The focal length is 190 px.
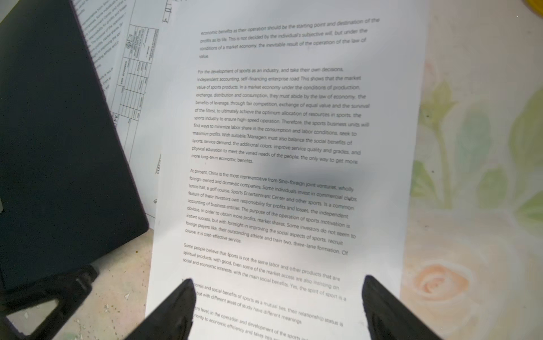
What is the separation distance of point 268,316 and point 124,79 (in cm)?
25.1

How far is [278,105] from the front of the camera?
0.154m

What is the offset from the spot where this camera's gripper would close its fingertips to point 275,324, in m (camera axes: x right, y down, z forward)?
(0.001, 0.061, 0.060)

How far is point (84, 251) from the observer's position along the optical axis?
205mm

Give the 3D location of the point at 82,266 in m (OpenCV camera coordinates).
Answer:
(-0.210, 0.090, 0.206)

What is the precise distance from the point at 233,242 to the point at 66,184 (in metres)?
0.208

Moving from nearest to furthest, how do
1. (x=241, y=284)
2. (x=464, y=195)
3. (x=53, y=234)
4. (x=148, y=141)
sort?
(x=464, y=195), (x=241, y=284), (x=148, y=141), (x=53, y=234)

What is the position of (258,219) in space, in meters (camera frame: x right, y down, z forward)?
(-0.014, 0.033, 0.158)

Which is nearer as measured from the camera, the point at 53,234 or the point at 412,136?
the point at 412,136

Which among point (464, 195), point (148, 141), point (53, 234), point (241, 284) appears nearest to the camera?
point (464, 195)

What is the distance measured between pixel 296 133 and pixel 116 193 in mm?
190

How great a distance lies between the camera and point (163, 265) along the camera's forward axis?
0.182m

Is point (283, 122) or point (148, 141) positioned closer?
point (283, 122)

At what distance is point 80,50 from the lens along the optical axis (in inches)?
8.10

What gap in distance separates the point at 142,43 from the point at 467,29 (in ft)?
0.870

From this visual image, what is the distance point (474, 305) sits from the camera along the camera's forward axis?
0.403 ft

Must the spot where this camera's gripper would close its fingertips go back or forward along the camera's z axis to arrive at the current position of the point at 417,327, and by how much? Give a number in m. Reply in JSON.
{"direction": "back", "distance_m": 0.031}

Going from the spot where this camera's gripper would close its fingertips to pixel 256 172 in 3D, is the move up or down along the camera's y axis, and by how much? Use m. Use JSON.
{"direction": "up", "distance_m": 0.054}

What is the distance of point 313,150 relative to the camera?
0.484 ft

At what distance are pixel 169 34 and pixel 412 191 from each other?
242 millimetres

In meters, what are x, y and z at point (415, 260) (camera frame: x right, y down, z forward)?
(0.097, 0.053, 0.131)

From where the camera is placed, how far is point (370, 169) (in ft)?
0.451

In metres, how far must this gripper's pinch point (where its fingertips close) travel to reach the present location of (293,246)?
0.059

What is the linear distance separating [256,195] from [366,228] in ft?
0.286

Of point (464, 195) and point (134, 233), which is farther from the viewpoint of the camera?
point (134, 233)

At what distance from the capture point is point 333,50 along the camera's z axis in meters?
0.144

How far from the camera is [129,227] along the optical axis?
19.0cm
